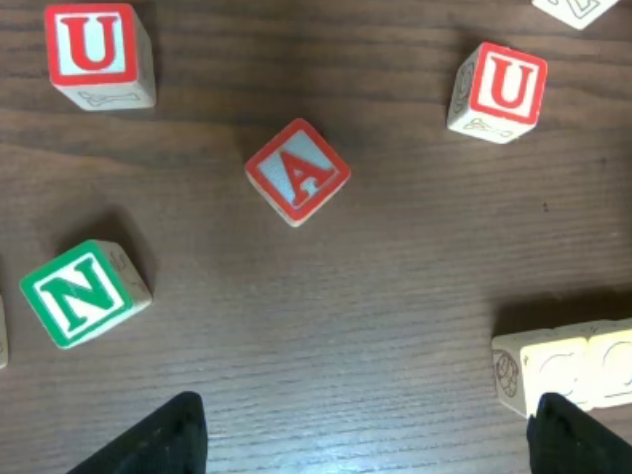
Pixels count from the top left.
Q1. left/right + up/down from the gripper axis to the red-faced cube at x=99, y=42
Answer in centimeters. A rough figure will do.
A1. Left 10 centimeters, up 5 centimeters.

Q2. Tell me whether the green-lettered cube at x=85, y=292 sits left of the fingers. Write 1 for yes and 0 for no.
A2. 1

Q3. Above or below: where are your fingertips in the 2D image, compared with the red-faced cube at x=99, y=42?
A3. Below.

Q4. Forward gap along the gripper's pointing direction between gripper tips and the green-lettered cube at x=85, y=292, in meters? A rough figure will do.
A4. 0.08 meters.

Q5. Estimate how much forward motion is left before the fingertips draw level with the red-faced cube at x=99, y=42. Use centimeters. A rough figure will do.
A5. 13 centimeters.

